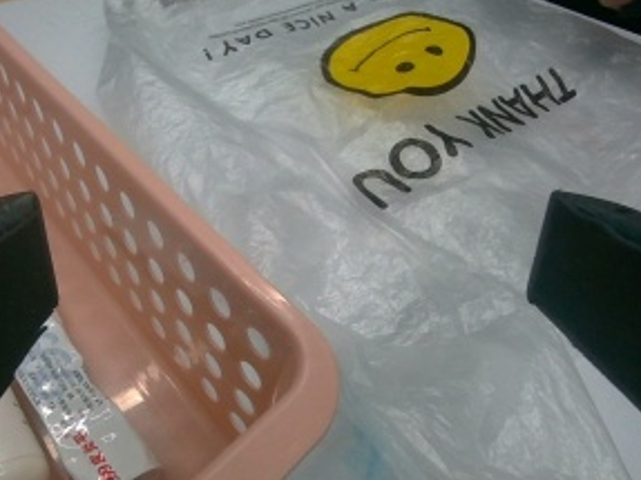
(1) Which has more distance from the camera: the surface at (255,123) or the surface at (275,394)?
A. the surface at (255,123) B. the surface at (275,394)
Solution: A
(2) What's farther from the viewpoint: the surface at (579,398) or the surface at (400,204)?
A. the surface at (579,398) B. the surface at (400,204)
Solution: B
(3) Estimate the camera's range to the surface at (179,164).
A. 47 centimeters B. 13 centimeters C. 7 centimeters D. 25 centimeters
Solution: D
